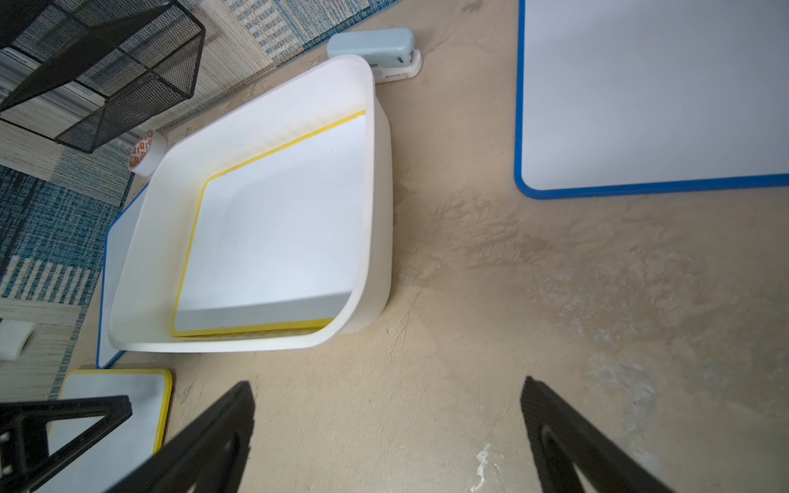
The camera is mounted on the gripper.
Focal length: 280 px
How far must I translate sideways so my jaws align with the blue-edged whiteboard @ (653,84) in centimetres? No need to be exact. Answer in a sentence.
That's 19 cm to the right.
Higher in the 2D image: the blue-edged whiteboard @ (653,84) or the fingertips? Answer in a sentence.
In the 2D image, the blue-edged whiteboard @ (653,84) appears higher than the fingertips.
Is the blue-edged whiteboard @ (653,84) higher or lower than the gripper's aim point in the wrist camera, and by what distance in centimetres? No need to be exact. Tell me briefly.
Target offset 10 cm up.
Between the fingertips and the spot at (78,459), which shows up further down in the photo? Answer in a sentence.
In the photo, the spot at (78,459) appears further down.
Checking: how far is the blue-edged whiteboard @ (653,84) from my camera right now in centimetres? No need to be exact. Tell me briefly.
20 cm from the camera.
